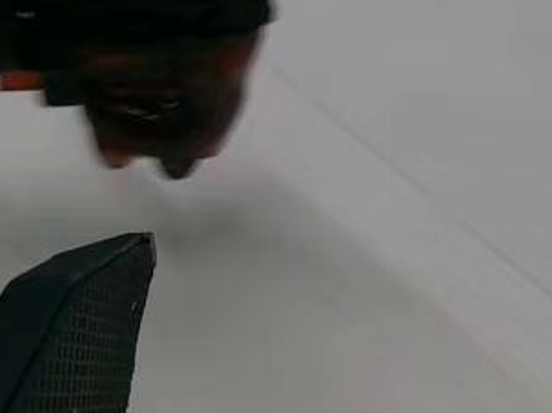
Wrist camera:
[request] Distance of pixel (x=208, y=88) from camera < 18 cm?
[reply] No.
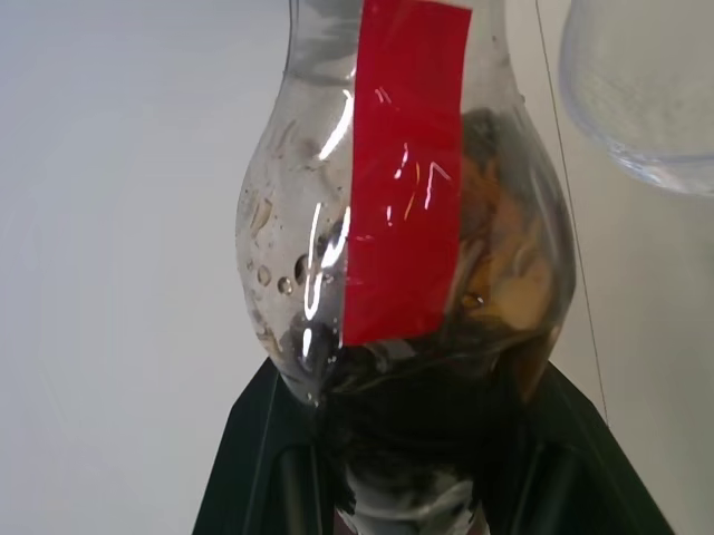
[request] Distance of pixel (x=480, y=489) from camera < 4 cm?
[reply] No.
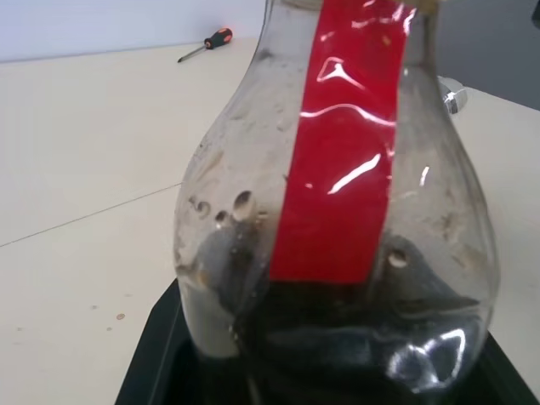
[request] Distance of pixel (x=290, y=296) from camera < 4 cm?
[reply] No.
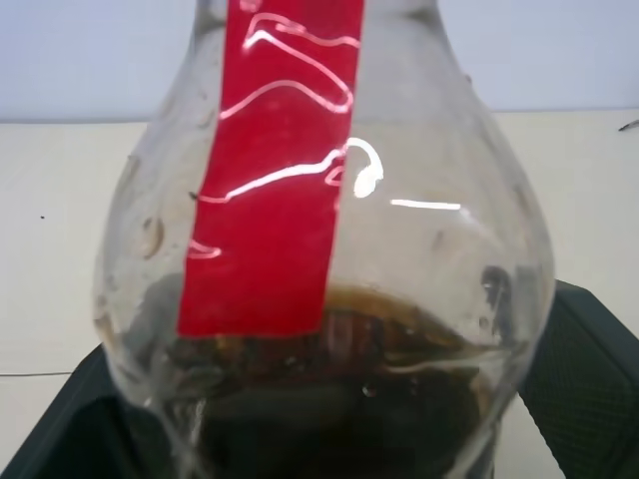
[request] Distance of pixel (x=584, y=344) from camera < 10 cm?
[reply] Yes.
